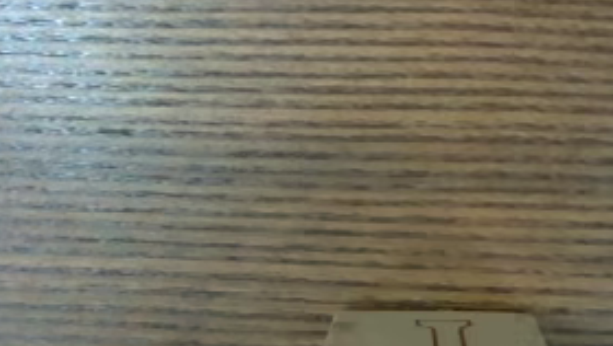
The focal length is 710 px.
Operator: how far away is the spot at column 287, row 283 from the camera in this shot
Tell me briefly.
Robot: The depth is 4.4 inches.
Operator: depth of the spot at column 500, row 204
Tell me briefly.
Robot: 4.1 inches, roughly.
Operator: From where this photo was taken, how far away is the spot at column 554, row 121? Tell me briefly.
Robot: Around 4.0 inches.
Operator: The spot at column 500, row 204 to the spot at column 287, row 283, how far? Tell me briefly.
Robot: Straight line: 1.4 inches.
